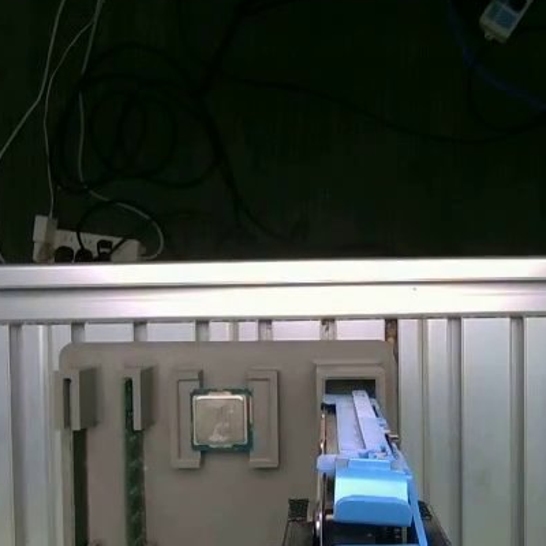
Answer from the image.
Operator: What's the processor chip at (x=220, y=411)'s width, in cm? Answer in a sentence.
Robot: I'd put it at 3.4 centimetres.
Operator: Camera distance of the processor chip at (x=220, y=411), in cm? Tell me briefly.
Robot: Close to 32.3 centimetres.
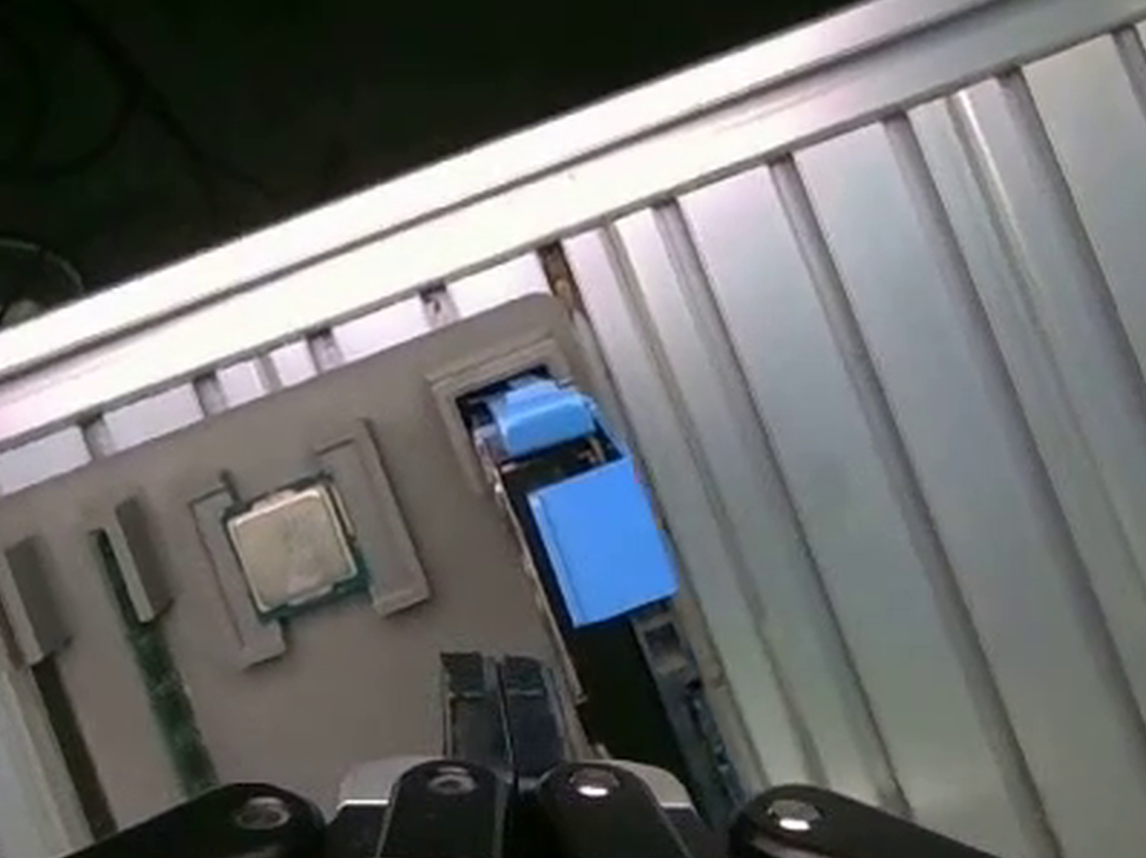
Operator: Camera distance of the grey parts tray at (x=231, y=600), in cm? Tell me briefly.
Robot: Close to 35.1 centimetres.
